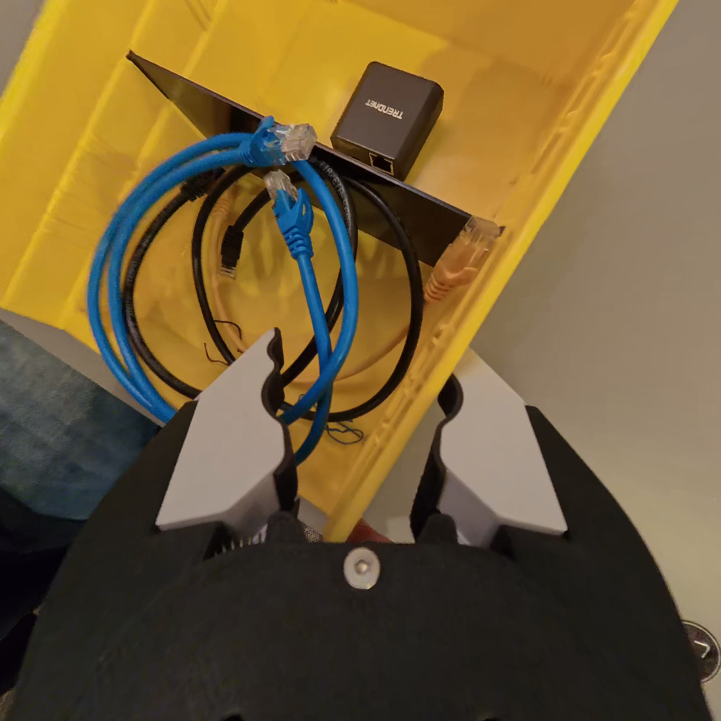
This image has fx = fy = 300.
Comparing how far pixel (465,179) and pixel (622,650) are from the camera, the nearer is pixel (622,650).
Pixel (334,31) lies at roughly 8.3 inches from the camera.
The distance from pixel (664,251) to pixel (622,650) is 8.6 inches.
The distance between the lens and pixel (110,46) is 5.5 inches.
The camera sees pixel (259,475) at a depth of 2.7 inches.
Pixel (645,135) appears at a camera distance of 7.0 inches.
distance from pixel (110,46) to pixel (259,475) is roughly 8.2 inches
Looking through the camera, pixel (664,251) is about 6.9 inches away.
